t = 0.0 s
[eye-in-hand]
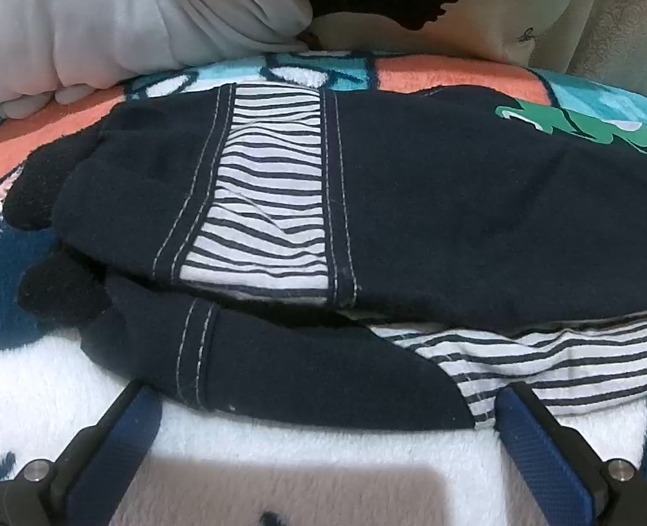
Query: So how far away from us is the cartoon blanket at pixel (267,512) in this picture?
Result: roughly 8.5 centimeters
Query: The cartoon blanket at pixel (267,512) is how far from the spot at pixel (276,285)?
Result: roughly 6.0 centimeters
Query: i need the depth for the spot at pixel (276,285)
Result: roughly 10.3 centimeters
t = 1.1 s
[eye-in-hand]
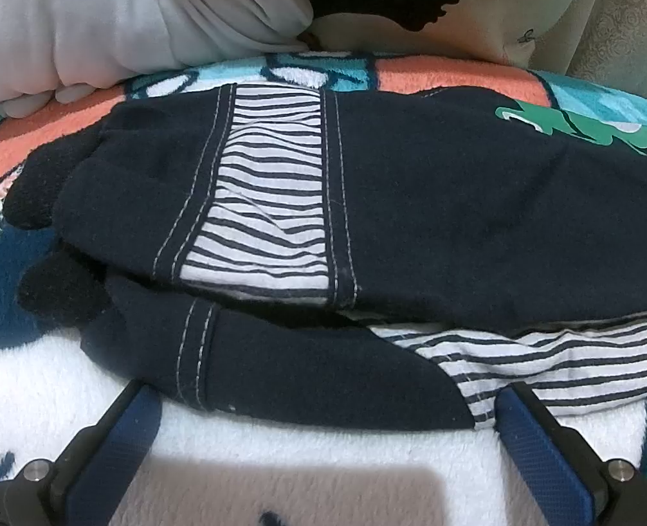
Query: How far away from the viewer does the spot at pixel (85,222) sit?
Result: roughly 10.8 centimeters
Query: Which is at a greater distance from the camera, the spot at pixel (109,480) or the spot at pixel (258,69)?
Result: the spot at pixel (258,69)
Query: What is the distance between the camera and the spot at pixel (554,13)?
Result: roughly 21.4 centimeters
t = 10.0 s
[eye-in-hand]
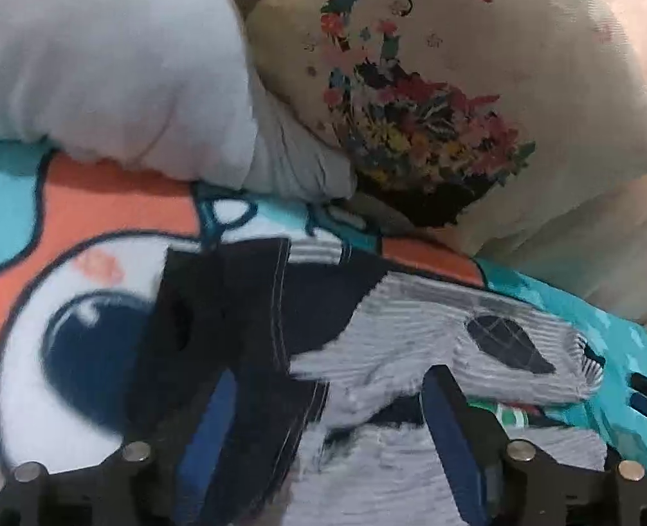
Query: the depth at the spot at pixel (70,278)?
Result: roughly 21.0 centimeters
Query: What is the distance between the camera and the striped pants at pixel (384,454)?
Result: roughly 21.4 centimeters
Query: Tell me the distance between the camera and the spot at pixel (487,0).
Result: roughly 17.2 centimeters
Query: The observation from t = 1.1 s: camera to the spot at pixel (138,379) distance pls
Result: roughly 9.9 centimeters
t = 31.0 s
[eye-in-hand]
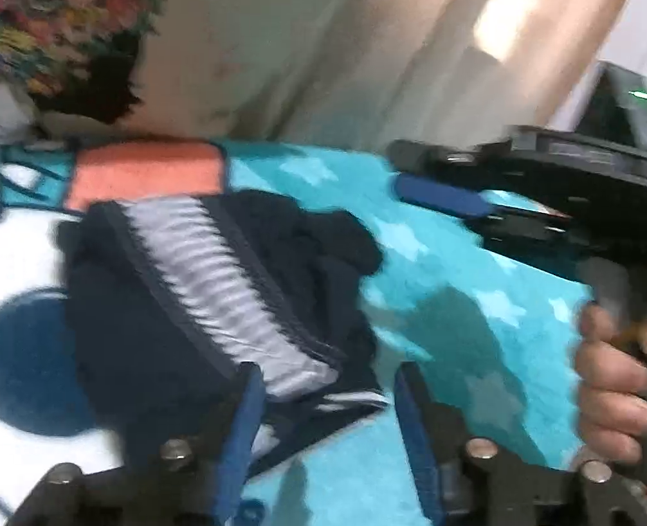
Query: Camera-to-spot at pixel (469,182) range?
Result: roughly 17.9 centimeters
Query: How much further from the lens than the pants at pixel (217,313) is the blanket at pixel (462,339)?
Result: roughly 13.3 centimeters
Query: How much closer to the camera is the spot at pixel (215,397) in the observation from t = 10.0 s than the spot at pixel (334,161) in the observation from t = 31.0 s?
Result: 32.0 centimeters
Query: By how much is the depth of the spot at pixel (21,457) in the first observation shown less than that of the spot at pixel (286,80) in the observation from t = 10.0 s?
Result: 17.5 centimeters
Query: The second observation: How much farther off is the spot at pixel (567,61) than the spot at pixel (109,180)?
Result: roughly 15.8 centimeters
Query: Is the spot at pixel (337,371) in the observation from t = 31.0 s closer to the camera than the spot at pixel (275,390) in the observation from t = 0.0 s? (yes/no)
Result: no
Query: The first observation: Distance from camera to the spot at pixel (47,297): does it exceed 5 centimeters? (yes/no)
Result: yes
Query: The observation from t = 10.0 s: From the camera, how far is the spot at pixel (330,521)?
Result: roughly 18.1 centimeters
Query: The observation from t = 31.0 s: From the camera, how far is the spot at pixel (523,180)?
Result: roughly 15.2 centimeters
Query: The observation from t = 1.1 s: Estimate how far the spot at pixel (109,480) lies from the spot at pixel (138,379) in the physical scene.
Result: roughly 3.2 centimeters
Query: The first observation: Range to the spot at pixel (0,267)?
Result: roughly 13.9 centimeters
